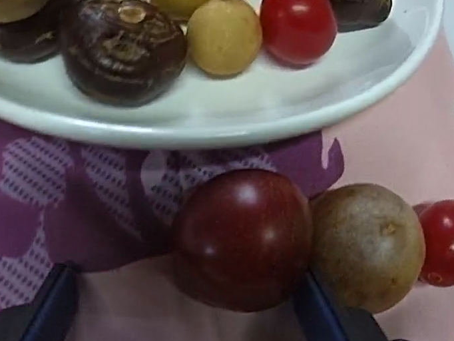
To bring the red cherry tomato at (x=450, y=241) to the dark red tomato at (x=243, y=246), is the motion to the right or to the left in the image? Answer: Left
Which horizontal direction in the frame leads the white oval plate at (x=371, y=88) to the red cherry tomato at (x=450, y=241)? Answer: Right
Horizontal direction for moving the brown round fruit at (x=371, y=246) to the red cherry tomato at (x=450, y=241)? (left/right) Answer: Right
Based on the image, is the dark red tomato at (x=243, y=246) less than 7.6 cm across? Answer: Yep
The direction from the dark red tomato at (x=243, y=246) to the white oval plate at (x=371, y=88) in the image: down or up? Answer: Up
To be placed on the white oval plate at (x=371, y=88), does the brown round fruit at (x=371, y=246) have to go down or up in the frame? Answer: Up
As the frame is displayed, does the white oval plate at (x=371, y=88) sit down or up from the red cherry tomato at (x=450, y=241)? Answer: Up
